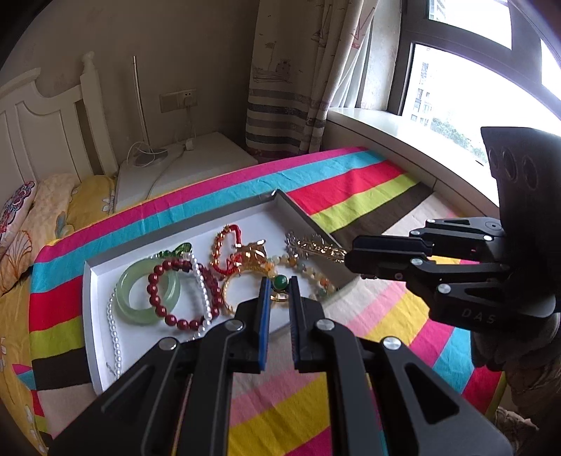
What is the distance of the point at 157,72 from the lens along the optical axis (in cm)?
61.7

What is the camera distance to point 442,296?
0.08 m

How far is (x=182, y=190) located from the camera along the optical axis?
345 mm

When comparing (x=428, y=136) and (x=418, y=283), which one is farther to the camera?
(x=428, y=136)

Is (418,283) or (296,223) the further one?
(296,223)

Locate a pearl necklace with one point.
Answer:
(113,326)

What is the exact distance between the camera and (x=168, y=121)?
31.30 inches

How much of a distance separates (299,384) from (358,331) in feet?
0.26

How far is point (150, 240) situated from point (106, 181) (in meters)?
0.71

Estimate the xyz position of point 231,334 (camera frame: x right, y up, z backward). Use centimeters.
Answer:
(-1.9, -4.0, -7.5)

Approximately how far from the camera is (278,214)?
1.000 feet

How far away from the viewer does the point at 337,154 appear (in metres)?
0.49

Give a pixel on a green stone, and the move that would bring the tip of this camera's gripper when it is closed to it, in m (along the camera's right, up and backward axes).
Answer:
(280, 283), offset (0.001, 0.002, 0.000)

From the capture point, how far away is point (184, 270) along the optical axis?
0.700ft

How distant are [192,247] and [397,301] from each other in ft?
0.84

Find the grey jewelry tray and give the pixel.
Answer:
(91, 270)

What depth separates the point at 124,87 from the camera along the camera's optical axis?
57.1 cm

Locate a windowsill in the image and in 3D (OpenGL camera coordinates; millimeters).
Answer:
(403, 129), at (389, 319, -545)

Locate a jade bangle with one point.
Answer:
(139, 298)

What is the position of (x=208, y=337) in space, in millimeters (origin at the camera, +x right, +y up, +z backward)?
(-27, -41, -73)

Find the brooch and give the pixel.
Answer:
(317,247)

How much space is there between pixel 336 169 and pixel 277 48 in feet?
1.80

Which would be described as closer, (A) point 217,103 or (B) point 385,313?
(B) point 385,313
